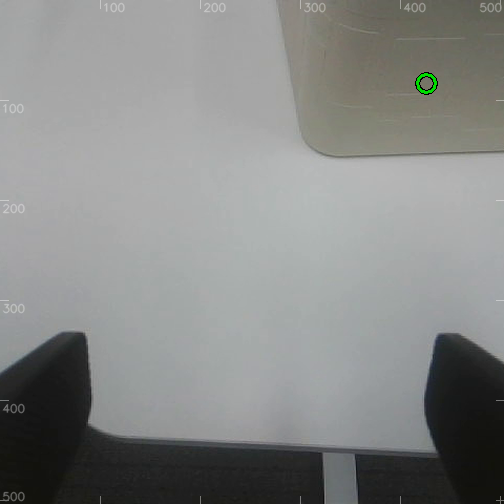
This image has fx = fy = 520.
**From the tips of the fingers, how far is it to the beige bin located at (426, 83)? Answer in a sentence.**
The distance from the fingertips to the beige bin located at (426, 83) is 31.1 cm.

